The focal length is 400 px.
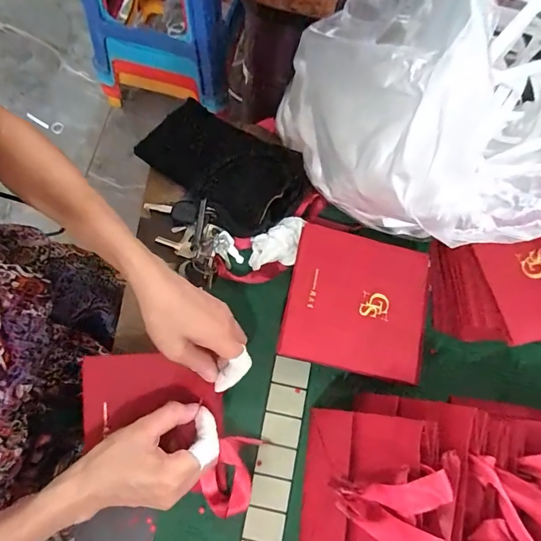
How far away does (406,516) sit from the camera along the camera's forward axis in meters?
0.293

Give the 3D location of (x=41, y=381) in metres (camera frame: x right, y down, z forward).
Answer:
(-0.260, 0.127, 0.421)

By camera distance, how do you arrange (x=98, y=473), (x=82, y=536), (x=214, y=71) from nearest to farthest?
(x=98, y=473), (x=82, y=536), (x=214, y=71)

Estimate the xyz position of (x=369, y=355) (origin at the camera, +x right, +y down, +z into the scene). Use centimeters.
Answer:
(9.9, 8.8, 41.0)

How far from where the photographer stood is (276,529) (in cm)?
38.2

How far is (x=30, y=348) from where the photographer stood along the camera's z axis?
1.180 ft

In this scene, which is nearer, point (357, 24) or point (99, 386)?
point (357, 24)

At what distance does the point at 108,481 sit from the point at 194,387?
0.367 feet

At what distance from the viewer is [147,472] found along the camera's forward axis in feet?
1.005

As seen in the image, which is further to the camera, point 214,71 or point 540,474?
point 214,71

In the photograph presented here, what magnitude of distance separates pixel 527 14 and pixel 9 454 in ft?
1.801

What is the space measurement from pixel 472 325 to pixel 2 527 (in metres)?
0.479

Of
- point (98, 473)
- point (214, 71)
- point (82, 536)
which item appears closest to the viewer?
point (98, 473)

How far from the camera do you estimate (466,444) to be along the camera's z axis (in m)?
0.315

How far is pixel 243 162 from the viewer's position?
49.0cm

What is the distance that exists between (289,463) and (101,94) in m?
1.068

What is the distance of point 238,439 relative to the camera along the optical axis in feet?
1.296

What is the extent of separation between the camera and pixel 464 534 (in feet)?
0.952

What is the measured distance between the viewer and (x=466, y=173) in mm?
201

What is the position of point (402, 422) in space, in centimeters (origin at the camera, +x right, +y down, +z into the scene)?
(10.7, 12.7, 33.0)

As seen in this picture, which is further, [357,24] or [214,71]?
[214,71]

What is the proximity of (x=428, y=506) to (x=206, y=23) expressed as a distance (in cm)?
91.2

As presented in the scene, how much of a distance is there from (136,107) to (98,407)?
0.947 metres
